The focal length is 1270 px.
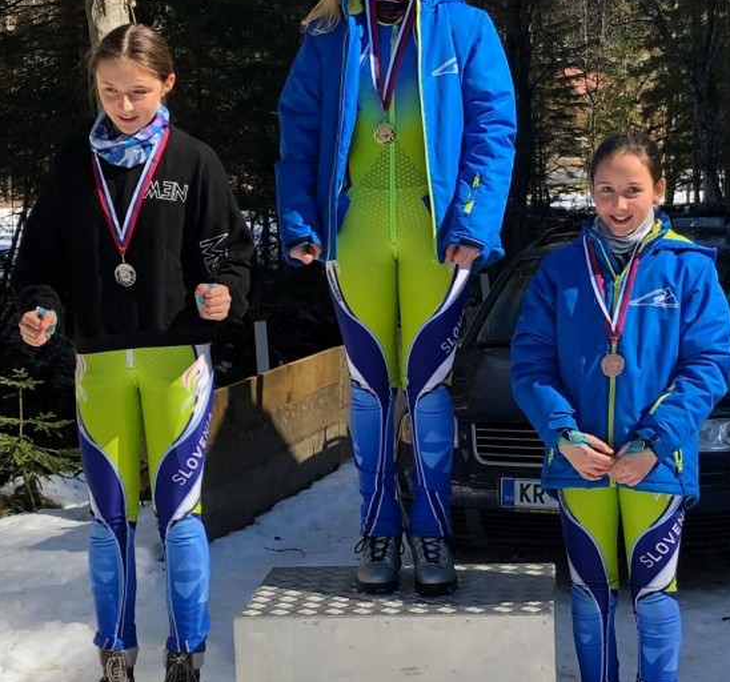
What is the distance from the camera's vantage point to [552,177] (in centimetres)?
3070

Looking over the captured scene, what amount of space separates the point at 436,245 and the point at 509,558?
3.32 m

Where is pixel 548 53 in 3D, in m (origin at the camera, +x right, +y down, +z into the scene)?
(3.28, -5.14, 22.67)

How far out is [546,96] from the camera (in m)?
23.7

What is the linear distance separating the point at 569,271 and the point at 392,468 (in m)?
0.86

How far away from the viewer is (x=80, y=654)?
565 centimetres

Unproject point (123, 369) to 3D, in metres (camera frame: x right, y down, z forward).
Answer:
(-0.70, 0.08, 3.72)

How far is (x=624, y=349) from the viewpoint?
3.47 metres

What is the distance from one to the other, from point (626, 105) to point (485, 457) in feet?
119

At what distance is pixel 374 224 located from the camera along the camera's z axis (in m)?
3.85

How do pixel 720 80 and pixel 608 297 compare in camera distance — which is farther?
pixel 720 80

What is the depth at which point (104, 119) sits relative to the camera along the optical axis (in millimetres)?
3791

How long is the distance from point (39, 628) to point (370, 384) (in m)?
2.71

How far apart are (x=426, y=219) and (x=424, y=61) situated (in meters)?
0.47

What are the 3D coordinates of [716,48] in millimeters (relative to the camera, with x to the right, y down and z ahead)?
(6317, -5263, 22708)

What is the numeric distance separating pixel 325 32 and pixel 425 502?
1.49 m

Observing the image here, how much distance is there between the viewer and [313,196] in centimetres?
395

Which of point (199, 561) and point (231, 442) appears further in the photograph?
point (231, 442)

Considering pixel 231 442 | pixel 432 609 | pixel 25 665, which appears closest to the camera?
pixel 432 609

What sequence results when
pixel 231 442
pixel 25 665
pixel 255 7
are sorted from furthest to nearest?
pixel 255 7, pixel 231 442, pixel 25 665

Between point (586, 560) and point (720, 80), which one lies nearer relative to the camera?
point (586, 560)

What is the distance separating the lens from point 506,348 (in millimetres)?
6843

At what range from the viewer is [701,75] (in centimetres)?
2234
